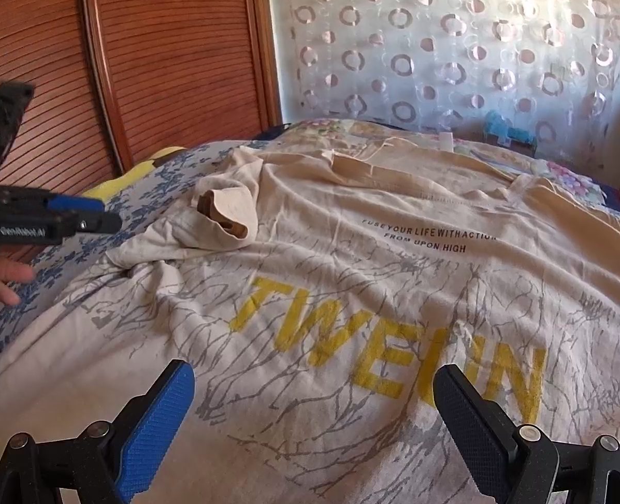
[request] distance camera the surface at (390, 18)
Tell me briefly.
[reply] Looks like 152.3 cm.
[request] So how far away from us is the surface at (319, 110) in this picture? Tell me briefly.
[reply] It's roughly 212.1 cm from the lens.
[request] I need to know if the surface at (492, 465) is closer than 2.3 cm to the camera.
[reply] no
[request] What's the distance to the surface at (269, 193) from the camera position? Tell me briefly.
[reply] I'd say 28.8 cm.
[request] Is the distance from the camera to the surface at (247, 292) greater than the distance to the surface at (78, 174)?
[reply] no
